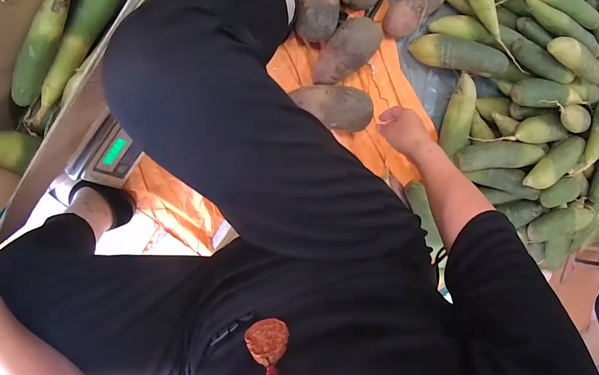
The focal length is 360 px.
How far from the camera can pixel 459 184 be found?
1.321ft

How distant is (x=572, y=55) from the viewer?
49.0 centimetres

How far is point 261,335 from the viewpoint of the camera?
0.859ft

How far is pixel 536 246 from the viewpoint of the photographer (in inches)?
29.97

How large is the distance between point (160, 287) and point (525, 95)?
0.686 metres

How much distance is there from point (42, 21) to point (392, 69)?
602mm

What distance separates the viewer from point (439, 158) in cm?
43.8

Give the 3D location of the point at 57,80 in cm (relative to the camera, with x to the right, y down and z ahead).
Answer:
(-33.4, -14.9, 39.0)

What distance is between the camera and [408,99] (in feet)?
2.191

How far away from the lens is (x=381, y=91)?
2.175 feet

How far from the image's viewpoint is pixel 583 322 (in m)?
1.078

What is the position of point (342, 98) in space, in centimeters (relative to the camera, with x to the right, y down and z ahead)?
(7.1, -15.1, 58.8)

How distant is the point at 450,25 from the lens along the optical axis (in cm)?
60.3

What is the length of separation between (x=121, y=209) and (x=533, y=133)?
825 mm

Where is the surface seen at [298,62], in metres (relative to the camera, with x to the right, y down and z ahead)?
(-0.003, -0.230, 0.630)
